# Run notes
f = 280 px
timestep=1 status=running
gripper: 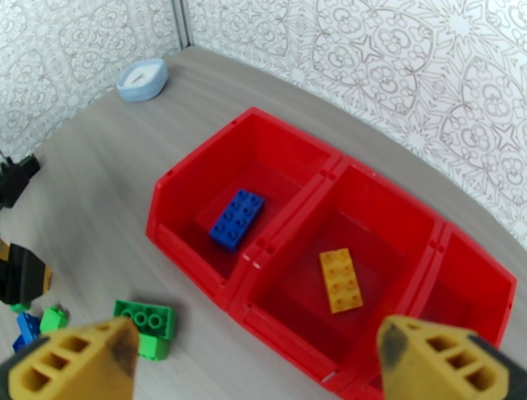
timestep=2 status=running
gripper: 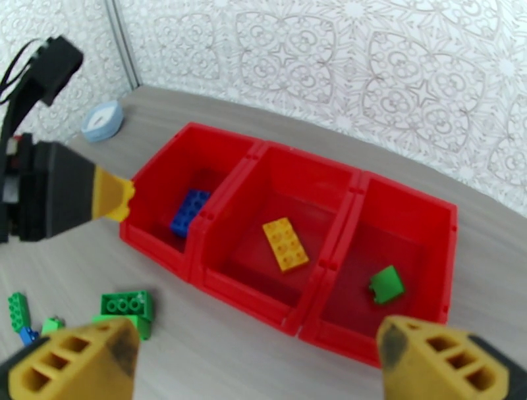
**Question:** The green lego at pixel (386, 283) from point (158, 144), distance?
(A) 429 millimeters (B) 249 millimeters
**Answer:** A

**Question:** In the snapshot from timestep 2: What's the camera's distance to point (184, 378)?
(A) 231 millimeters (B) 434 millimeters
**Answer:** A

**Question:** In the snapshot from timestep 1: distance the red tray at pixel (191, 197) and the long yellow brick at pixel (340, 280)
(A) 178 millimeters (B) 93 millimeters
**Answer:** A

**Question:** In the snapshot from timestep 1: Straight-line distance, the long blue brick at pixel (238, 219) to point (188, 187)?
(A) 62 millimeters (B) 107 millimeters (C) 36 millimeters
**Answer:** A

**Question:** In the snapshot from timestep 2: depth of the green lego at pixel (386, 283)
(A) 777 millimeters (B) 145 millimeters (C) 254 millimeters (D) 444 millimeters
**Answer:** C

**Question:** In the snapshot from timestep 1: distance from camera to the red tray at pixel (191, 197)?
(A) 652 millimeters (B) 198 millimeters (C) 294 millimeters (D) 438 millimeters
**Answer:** C

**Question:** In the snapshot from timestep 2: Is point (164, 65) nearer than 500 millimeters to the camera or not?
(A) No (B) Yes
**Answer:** A

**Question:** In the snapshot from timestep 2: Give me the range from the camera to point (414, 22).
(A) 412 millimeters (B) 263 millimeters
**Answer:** B

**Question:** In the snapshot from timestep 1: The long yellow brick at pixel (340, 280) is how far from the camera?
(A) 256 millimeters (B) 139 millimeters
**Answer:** A

